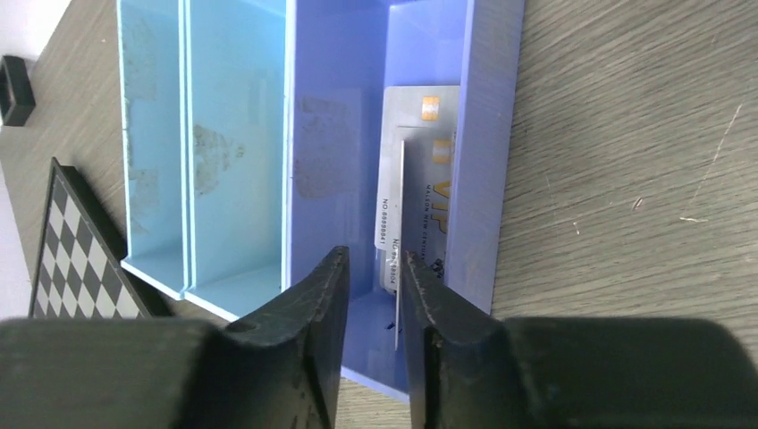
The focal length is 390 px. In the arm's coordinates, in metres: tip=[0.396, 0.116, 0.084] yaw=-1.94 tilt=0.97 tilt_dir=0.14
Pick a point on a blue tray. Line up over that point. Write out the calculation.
Blue tray: pixel (256, 78)
Spot straight below the gripper: (437, 242)
Gap right in the image ≈ -0.108 m
Gap up in the image ≈ 0.091 m
Image right, in the arm's axes = (cos(yaw), sin(yaw)) = (cos(-1.94), sin(-1.94)) = (-0.361, -0.933)
Image up, in the arm's axes = (-sin(yaw), cos(yaw)) = (0.933, -0.361)
Move = gap right · image right + gap up · image up = -0.108 · (-0.361, -0.933) + 0.091 · (0.933, -0.361) = (0.124, 0.068) m
Target = tip + move = (0.396, 0.116) + (0.124, 0.068) = (0.520, 0.184) m
Length of the move = √(0.124² + 0.068²) = 0.141 m
Already lined up (within 0.02 m)? 0.141 ≥ 0.02, so no
